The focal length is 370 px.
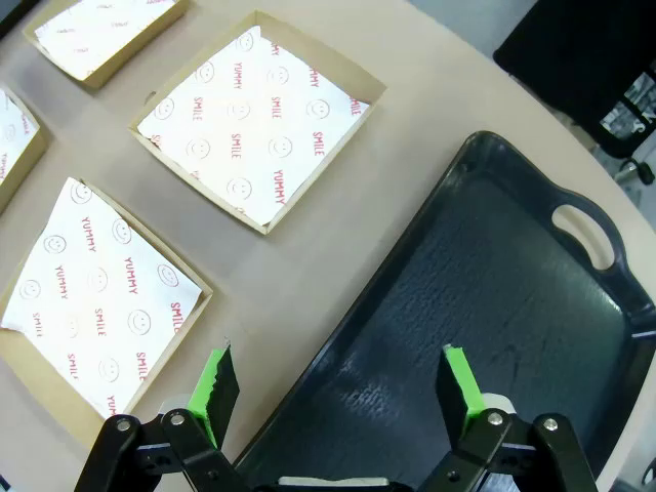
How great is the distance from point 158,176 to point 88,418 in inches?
7.51

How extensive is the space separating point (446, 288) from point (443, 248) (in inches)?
1.16

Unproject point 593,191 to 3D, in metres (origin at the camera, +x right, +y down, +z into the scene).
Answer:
(0.267, -0.063, 0.305)

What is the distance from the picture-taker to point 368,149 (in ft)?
0.910

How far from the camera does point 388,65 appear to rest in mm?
294

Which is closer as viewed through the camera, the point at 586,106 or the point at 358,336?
the point at 358,336

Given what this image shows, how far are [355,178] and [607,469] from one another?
1.279 feet

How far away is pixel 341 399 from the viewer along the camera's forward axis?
23.7 cm

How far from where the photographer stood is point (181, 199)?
253 mm

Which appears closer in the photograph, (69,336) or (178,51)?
(69,336)

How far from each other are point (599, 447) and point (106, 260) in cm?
44.6

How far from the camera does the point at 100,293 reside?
235mm

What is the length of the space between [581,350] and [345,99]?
0.967 feet

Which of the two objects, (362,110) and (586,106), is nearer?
(362,110)

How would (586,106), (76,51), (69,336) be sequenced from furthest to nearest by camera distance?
1. (586,106)
2. (76,51)
3. (69,336)

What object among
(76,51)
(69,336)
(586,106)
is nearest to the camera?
(69,336)

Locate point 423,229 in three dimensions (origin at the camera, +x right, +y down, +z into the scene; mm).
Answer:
(69, -18, 265)

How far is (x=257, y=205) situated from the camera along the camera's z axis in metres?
0.254

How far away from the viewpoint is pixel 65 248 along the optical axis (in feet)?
0.707

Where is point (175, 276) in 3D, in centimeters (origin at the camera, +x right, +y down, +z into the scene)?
(-10.2, 1.5, 23.5)

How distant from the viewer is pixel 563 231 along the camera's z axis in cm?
28.4

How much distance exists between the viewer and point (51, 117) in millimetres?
249

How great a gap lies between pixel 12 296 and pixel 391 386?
283 mm
